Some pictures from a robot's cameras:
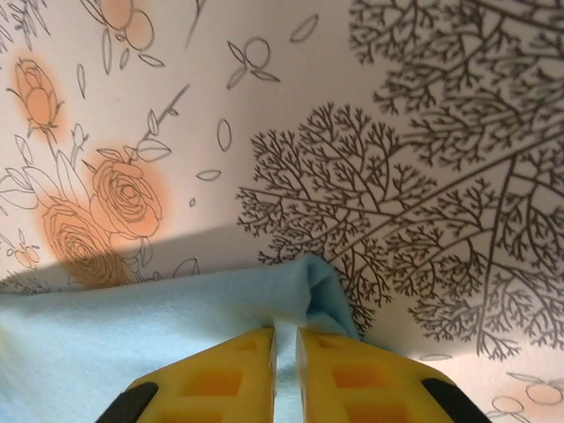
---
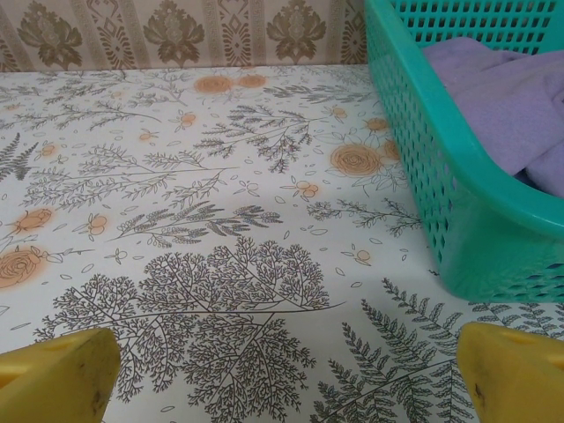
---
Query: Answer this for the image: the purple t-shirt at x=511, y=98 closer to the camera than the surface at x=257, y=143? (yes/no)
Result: Yes
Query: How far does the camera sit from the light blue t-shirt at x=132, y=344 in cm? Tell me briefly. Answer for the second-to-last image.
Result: Looks like 12.3 centimeters.
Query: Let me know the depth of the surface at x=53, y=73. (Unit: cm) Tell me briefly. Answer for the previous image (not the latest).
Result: 9.4 centimeters or so.
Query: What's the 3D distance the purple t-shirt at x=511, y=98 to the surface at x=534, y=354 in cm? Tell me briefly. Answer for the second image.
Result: 15.9 centimeters or so.
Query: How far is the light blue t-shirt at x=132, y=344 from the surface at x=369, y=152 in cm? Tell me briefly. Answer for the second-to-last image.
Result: Approximately 10.8 centimeters.
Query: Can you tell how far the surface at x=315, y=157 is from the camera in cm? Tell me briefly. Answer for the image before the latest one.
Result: About 7.4 centimeters.
